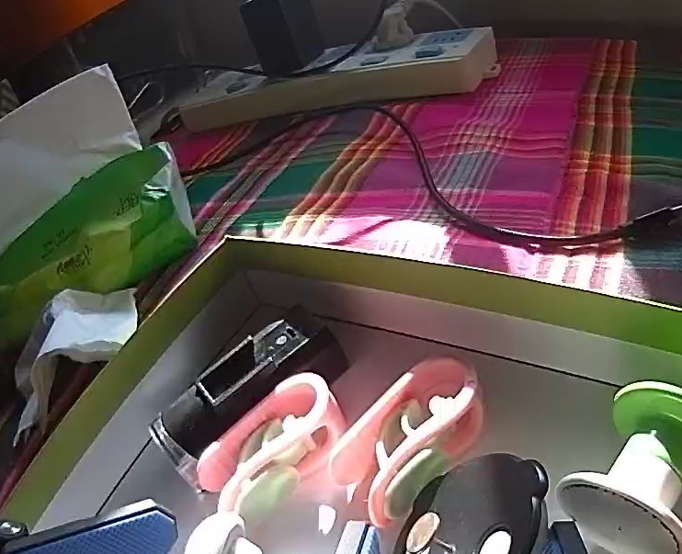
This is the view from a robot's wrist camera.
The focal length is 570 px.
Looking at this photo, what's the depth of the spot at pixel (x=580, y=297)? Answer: approx. 135 millimetres
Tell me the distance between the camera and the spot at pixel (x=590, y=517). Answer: approx. 104 millimetres
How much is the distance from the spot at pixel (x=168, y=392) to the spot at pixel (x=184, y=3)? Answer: approx. 556 millimetres
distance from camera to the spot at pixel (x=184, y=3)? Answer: approx. 598 millimetres
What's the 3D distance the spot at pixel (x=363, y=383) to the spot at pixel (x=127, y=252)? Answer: approx. 159 millimetres
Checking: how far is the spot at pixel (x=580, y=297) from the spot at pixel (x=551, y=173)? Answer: approx. 130 millimetres
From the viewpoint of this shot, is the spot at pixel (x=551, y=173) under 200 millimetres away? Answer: nope
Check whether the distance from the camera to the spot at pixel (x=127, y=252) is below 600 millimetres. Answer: yep
